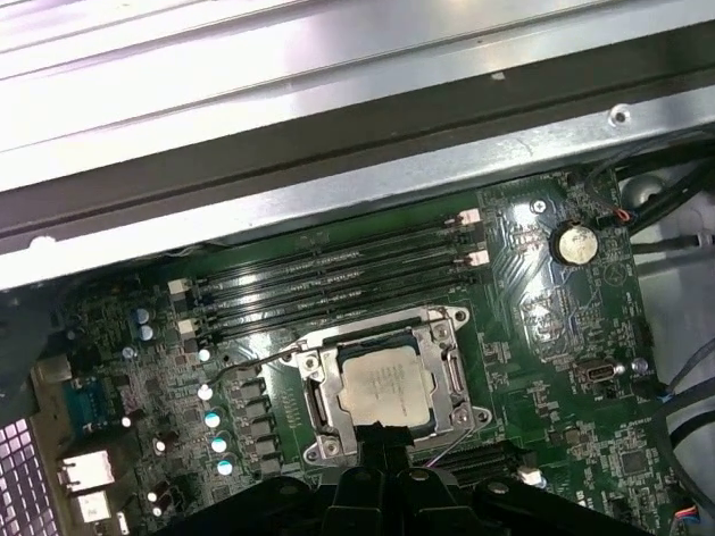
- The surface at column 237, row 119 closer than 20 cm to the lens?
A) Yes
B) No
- B)
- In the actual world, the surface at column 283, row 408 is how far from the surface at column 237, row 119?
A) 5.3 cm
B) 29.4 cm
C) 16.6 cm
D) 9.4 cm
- C)
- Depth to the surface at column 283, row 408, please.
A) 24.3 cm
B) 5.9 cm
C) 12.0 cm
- A)
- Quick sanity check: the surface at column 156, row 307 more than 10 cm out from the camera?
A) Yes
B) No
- A)
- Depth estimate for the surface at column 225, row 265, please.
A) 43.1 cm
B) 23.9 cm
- B)
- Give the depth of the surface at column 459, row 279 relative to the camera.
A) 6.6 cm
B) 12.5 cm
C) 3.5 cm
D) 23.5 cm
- D)
